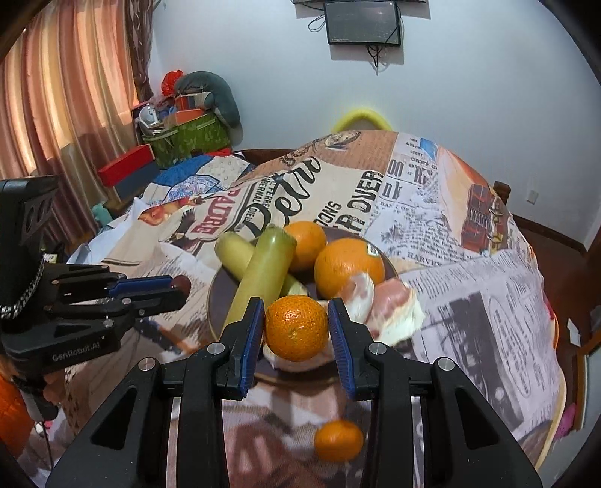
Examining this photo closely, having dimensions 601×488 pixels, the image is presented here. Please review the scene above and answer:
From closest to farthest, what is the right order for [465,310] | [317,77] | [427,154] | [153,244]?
[465,310], [153,244], [427,154], [317,77]

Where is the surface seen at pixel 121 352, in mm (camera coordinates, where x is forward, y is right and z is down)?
(183, -188, 112)

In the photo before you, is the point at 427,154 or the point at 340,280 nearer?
the point at 340,280

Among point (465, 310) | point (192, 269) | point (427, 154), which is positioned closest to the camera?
point (465, 310)

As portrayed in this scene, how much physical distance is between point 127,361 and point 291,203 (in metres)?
0.338

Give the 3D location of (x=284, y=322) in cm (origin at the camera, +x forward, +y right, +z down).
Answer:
(11.0, -0.4, 3.6)

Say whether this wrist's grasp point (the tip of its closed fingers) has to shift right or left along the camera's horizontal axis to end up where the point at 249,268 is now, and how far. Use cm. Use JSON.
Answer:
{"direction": "left", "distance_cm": 3.6}

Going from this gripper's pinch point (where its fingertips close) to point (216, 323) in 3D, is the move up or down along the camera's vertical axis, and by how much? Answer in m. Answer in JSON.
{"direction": "down", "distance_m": 0.033}

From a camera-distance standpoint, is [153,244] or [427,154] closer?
[153,244]

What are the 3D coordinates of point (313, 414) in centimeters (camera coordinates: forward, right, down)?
(14.6, 1.5, 12.7)

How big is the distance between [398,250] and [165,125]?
1667 mm

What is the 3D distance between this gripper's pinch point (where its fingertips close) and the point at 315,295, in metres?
0.108

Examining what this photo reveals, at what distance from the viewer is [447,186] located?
397 mm

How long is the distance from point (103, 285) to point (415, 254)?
12.97 inches

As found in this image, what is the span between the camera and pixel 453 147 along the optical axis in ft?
3.398

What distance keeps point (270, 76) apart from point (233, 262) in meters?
1.492

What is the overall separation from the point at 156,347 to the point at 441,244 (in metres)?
0.370

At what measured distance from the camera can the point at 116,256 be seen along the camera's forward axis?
0.350m

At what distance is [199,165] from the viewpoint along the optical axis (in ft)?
3.130

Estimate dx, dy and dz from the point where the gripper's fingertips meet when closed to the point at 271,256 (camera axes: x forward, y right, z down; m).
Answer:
(0.054, -0.019, -0.031)

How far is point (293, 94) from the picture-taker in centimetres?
124.2

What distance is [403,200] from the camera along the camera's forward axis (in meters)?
0.376

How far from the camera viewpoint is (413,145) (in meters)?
0.484

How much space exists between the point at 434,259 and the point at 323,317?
0.215 meters

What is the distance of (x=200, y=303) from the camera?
23.6 cm

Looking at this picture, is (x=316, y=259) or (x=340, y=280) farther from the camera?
(x=316, y=259)

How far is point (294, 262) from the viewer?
0.740 ft
